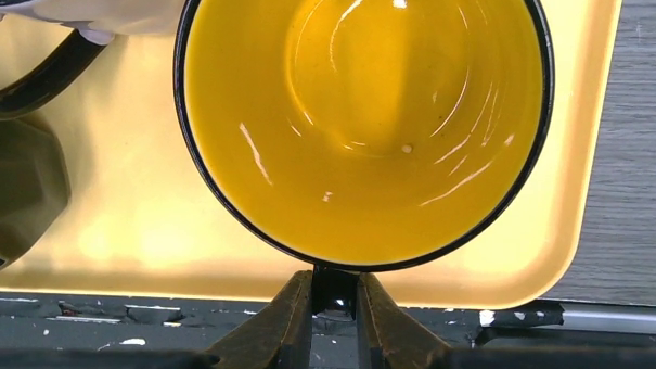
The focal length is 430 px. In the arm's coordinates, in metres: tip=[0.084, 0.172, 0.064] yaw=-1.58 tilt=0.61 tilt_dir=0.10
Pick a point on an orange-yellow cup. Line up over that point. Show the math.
Orange-yellow cup: pixel (364, 105)
Spot straight below the gripper: (334, 281)
Offset right in the picture: about 0.009 m
Offset up in the picture: about 0.060 m
Picture right, in the arm's axes = (cos(yaw), sin(yaw)) = (cos(-1.58), sin(-1.58)) = (-0.009, -1.000)
Picture up, in the arm's axes = (-sin(yaw), cos(yaw)) = (1.000, -0.009)
Move = offset right * picture right + offset up * picture up = 0.009 * (-0.009, -1.000) + 0.060 * (1.000, -0.009) = (0.060, -0.010) m
Target = tip + move = (0.084, 0.172) + (0.060, -0.010) = (0.144, 0.162) m
Distance to move = sqrt(0.060^2 + (-0.010)^2) = 0.061 m
Lined up to begin with (within 0.02 m)? 0.061 >= 0.02, so no
